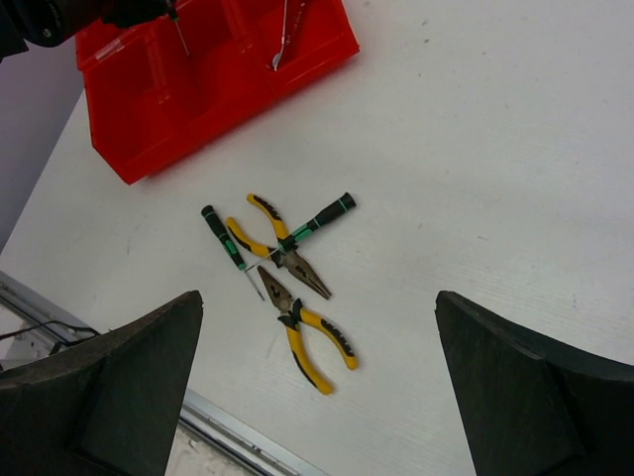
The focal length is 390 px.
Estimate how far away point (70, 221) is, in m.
0.600
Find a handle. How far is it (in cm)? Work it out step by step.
Location: (338, 208)
Edges: (281, 249), (352, 198)
Apparent size = sqrt((352 - 281)^2 + (249 - 198)^2) = 87 px
True size ≈ 9.7 cm
Distance = focal length * true size / apparent size = 390 * 9.7 / 87 = 43.5 cm
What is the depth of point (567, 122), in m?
0.387
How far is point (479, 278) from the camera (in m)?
0.377
